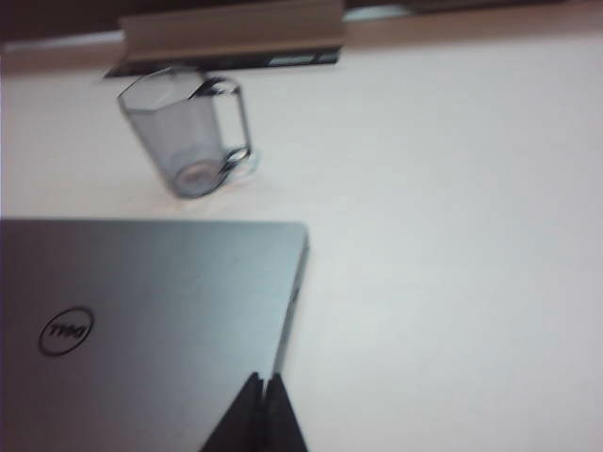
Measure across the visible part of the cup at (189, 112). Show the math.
True size ≈ 11.5 cm
Opposite edges: (163, 70), (227, 174)
Size in pixels = √((227 − 163)² + (174 − 70)²) = 122 px
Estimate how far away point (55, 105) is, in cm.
63.6
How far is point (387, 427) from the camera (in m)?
0.255
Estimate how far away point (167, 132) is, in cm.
38.3
